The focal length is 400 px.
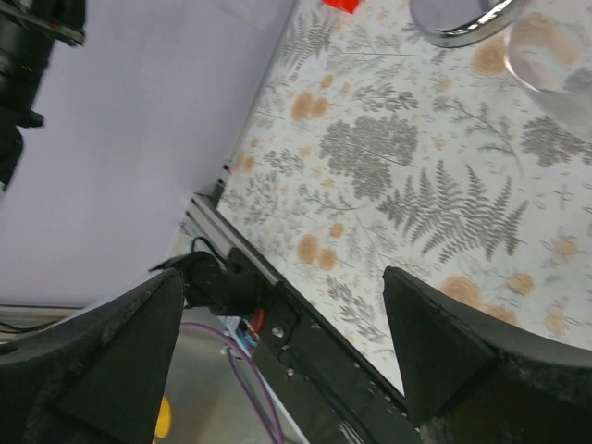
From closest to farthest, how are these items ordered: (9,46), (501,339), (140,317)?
1. (501,339)
2. (140,317)
3. (9,46)

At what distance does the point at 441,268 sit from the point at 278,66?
449 millimetres

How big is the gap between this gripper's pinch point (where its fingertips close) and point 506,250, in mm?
278

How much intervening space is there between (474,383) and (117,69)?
0.712 metres

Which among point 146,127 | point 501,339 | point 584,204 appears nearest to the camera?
point 501,339

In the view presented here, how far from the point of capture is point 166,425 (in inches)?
28.80

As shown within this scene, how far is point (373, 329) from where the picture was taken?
440mm

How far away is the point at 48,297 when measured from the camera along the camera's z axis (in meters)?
0.746

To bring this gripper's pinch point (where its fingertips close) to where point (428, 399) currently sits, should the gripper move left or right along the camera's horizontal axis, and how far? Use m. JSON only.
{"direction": "right", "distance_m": 0.039}

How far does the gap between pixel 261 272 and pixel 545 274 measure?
14.60 inches

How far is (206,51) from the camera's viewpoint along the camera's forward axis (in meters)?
0.708

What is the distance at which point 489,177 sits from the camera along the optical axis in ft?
1.233

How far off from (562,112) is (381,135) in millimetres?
313

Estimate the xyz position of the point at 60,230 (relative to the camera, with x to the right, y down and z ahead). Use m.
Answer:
(-0.425, 0.016, 0.705)

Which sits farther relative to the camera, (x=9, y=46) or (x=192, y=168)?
(x=192, y=168)

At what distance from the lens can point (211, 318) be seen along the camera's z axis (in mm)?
687

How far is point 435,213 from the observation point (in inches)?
16.17

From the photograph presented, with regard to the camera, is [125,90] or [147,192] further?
[147,192]

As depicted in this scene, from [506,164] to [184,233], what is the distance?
2.041ft

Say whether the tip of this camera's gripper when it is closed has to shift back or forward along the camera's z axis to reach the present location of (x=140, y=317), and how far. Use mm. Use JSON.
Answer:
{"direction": "back", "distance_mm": 46}

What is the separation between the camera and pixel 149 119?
707 millimetres

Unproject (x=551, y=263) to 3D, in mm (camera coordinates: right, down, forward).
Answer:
(206, 33, 326)

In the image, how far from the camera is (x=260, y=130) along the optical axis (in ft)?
2.231

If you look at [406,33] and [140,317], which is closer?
[140,317]

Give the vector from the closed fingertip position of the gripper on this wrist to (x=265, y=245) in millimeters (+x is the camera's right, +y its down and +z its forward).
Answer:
(-43, 16, 461)

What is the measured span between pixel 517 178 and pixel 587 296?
0.366 ft

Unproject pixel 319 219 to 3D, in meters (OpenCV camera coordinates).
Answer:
(0.031, -0.003, 0.533)
